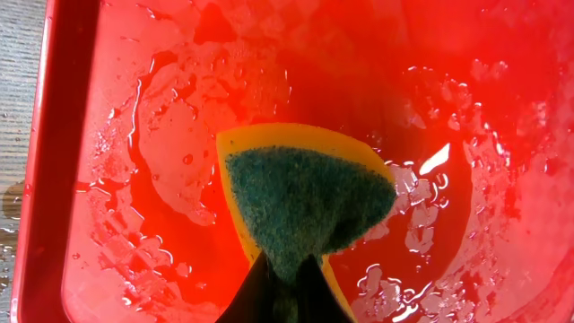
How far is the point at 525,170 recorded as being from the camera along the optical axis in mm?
215

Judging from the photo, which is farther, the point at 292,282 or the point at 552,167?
the point at 552,167

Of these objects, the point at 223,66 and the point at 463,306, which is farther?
the point at 463,306

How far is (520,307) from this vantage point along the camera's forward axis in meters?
0.23

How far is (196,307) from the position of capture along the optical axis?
6.59 inches

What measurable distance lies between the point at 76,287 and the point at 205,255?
0.219ft

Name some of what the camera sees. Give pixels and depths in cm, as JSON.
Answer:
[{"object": "tray", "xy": [55, 161], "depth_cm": 13.5}, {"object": "sponge", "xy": [305, 194], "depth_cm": 8.4}]

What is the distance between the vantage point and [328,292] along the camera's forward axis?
66 mm

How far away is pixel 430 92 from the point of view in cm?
18.8

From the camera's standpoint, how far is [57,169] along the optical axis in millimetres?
136

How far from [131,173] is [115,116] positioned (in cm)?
3.0

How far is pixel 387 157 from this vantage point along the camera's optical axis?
0.19 metres

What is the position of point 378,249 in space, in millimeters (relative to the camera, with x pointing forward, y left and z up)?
(192, -60, -58)

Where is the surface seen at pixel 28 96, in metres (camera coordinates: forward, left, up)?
(0.138, 0.124, 0.032)

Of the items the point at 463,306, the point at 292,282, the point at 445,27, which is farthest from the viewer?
the point at 463,306

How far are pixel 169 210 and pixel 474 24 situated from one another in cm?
22.4

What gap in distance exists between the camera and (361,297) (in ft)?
0.64

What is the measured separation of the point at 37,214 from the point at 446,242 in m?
0.24
